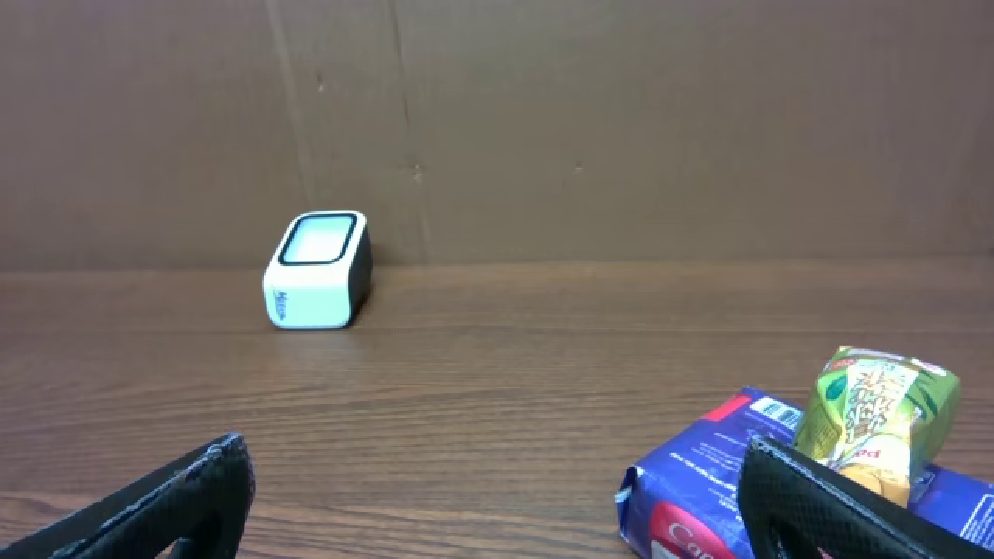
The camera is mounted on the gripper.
Question: What distance is the purple-blue pack at <722, 489> from the robot's fingertips? Reply in plain English.
Answer: 0.188 m, roughly.

